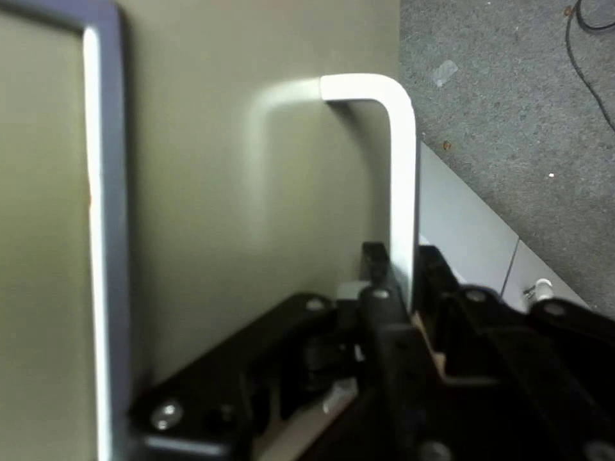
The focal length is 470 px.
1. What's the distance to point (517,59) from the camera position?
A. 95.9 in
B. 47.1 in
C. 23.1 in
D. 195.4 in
B
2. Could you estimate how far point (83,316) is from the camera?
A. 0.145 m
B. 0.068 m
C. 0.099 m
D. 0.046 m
C
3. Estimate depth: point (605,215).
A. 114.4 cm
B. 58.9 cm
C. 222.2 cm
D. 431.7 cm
A
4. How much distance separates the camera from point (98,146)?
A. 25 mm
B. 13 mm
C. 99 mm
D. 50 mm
C
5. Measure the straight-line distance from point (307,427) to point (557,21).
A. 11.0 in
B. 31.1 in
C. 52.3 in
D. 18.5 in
C
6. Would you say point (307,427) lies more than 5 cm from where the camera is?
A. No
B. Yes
B
